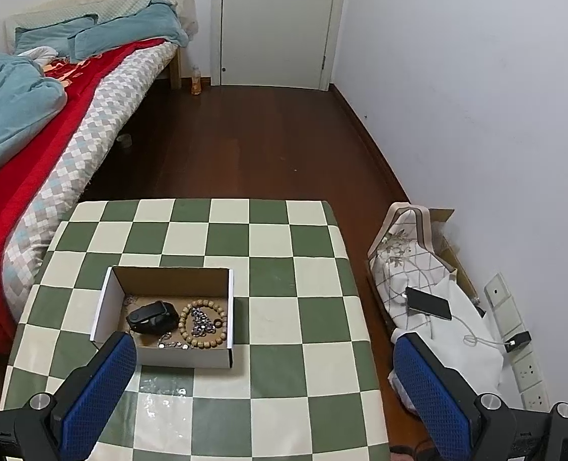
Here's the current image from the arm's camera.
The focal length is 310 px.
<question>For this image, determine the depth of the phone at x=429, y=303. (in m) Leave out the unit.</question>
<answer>0.751</answer>
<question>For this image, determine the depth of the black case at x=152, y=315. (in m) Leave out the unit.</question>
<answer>0.353</answer>
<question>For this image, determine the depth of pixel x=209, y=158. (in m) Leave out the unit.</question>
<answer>1.431</answer>
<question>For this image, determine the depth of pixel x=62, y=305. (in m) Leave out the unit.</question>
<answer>0.383</answer>
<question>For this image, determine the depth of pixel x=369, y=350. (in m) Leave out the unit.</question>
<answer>0.410</answer>
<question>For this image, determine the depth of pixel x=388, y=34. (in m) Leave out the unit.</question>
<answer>1.261</answer>
